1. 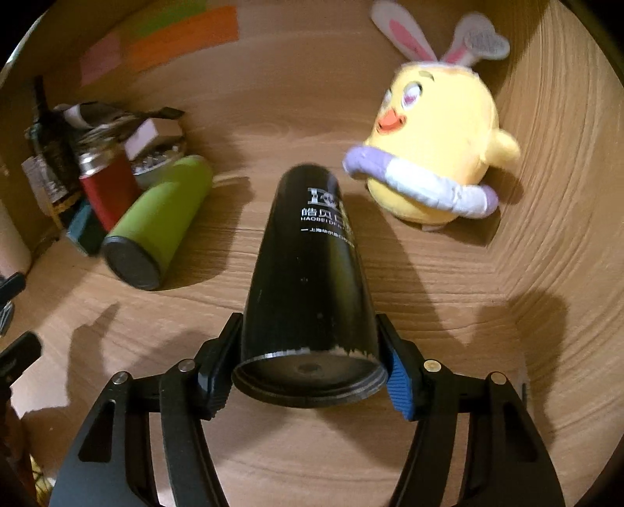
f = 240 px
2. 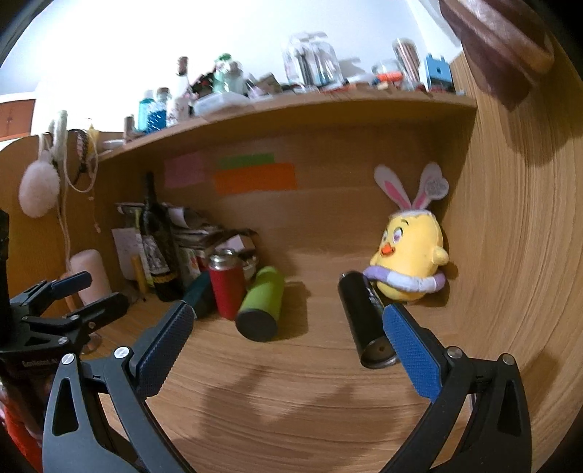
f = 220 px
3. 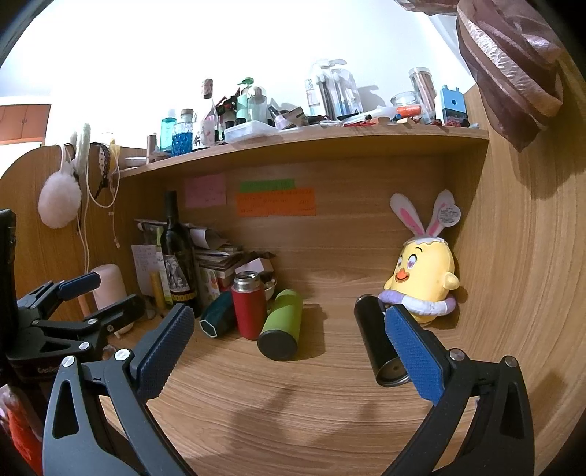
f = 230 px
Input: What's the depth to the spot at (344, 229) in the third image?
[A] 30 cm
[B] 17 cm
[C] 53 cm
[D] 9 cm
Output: [C] 53 cm
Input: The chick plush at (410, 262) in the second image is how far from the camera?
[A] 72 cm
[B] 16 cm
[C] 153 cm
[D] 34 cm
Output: [D] 34 cm
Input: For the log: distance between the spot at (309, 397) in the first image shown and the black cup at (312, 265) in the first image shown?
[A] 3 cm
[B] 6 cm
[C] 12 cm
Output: [B] 6 cm
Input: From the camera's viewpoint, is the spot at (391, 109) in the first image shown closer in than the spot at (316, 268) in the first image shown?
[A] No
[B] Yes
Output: [A] No
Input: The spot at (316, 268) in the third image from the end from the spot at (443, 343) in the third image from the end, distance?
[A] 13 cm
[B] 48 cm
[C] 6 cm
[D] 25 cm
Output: [A] 13 cm
